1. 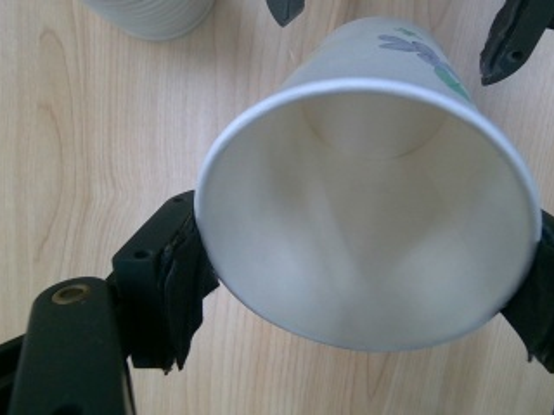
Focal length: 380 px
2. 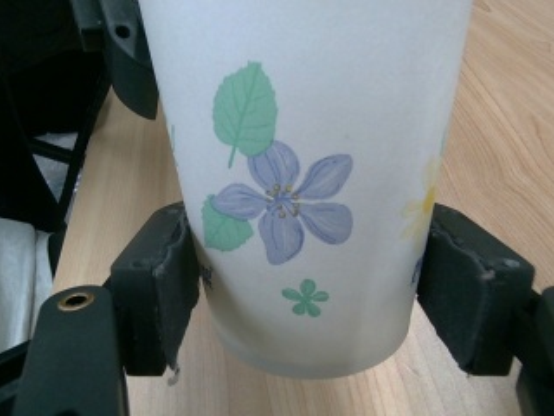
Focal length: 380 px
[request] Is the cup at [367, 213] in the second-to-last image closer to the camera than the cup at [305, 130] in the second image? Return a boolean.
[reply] false
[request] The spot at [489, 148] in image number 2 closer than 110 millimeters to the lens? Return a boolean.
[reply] false
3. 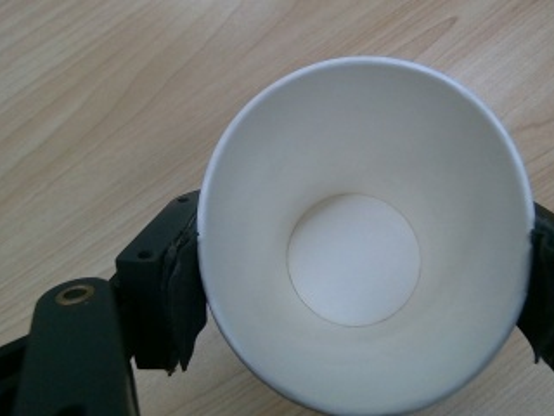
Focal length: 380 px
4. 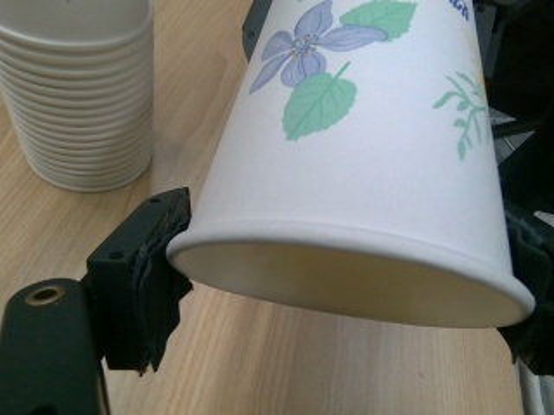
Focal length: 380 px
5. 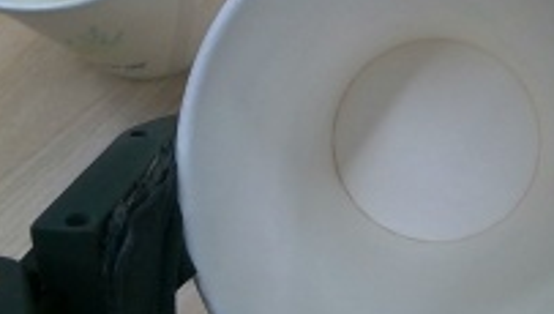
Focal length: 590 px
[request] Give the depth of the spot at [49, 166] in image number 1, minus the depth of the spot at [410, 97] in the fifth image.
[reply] 114 millimeters
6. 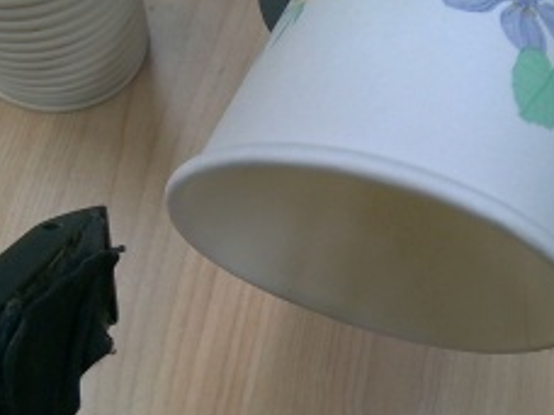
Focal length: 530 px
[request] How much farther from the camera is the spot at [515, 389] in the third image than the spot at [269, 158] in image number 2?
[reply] 74 millimeters
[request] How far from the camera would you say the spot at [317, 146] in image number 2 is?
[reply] 59 millimeters
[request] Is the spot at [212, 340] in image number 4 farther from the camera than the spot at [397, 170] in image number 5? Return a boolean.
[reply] true
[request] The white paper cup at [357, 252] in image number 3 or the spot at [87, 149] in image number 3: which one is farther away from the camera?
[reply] the spot at [87, 149] in image number 3
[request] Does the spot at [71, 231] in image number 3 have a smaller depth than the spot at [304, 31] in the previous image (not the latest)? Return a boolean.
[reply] false
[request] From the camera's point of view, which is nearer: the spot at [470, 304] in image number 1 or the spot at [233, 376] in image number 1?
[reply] the spot at [470, 304] in image number 1
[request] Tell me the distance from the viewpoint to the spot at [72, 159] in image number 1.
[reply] 238 millimeters
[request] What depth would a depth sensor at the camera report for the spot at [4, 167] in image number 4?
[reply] 217 millimeters
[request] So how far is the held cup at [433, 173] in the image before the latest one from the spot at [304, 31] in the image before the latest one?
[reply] 48 millimeters
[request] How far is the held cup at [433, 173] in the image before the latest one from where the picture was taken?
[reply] 126 millimeters
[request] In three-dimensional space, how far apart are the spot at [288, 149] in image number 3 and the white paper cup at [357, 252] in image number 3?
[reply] 61 millimeters
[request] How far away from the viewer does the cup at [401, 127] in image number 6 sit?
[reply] 63 millimeters
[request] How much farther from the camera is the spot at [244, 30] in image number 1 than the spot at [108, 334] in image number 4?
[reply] 146 millimeters
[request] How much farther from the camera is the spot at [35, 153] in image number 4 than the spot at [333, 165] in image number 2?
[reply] 143 millimeters
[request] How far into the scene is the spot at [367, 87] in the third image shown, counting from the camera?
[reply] 90 millimeters
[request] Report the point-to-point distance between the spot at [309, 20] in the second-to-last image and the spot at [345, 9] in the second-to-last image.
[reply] 7 millimeters
